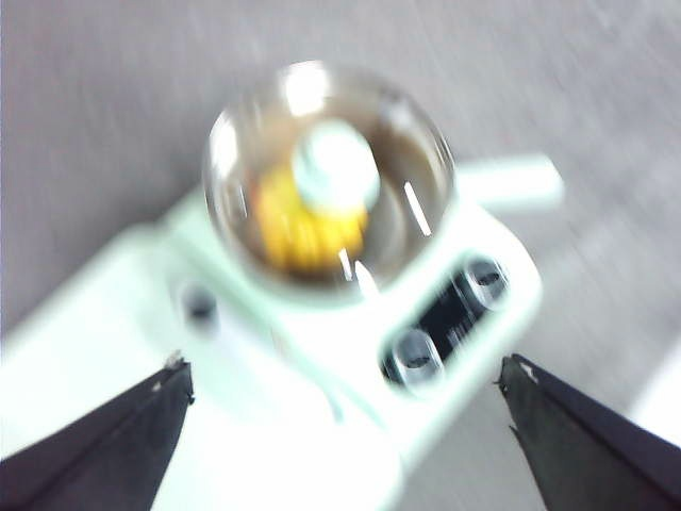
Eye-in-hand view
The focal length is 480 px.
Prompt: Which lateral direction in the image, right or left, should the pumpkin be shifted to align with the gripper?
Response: right

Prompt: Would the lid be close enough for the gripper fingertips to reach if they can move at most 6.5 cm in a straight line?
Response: nope

